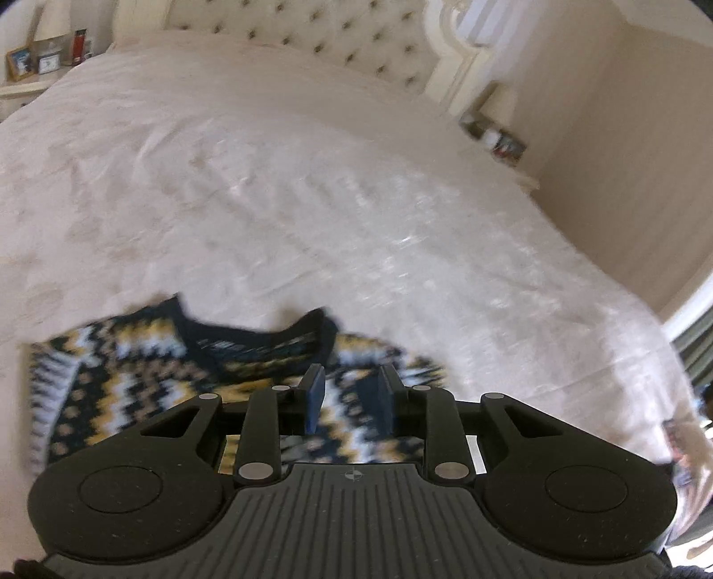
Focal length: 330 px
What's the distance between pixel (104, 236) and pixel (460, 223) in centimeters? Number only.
64.7
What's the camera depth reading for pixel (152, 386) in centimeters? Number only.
22.7
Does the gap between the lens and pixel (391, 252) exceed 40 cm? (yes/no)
yes
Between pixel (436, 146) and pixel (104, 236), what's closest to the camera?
pixel (104, 236)
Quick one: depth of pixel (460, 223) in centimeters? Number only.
67.8
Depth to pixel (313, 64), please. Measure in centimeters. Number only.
105.9
